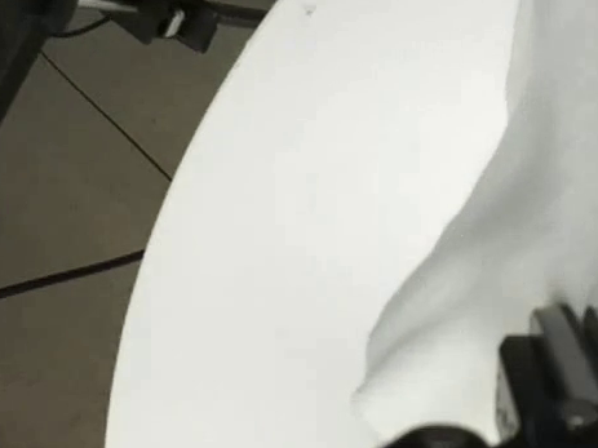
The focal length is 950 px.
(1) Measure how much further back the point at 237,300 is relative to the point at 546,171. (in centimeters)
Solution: 32.4
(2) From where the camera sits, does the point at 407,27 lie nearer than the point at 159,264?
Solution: Yes
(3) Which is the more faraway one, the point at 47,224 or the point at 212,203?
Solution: point at 47,224
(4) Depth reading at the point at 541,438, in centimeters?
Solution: 12.1
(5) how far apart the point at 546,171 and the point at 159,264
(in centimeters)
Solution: 36.7
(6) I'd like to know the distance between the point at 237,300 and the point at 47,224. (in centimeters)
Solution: 109.8
